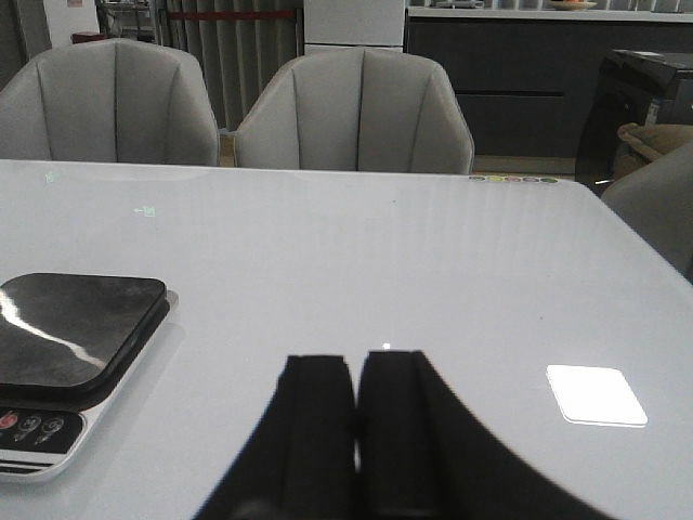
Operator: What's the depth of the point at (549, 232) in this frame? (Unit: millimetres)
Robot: The point at (549, 232) appears at a camera distance of 662 mm.
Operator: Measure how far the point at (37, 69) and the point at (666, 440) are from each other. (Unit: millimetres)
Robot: The point at (666, 440) lies at a distance from the point at (37, 69) of about 1243 mm.
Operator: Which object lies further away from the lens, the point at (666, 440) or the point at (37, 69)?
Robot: When the point at (666, 440) and the point at (37, 69) are compared by camera distance, the farther is the point at (37, 69).
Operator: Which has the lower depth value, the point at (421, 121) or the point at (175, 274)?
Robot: Of the point at (421, 121) and the point at (175, 274), the one in front from the camera's view is the point at (175, 274).
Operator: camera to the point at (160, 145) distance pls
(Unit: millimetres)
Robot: Relative to the camera, the point at (160, 145) sits at a depth of 1142 mm.
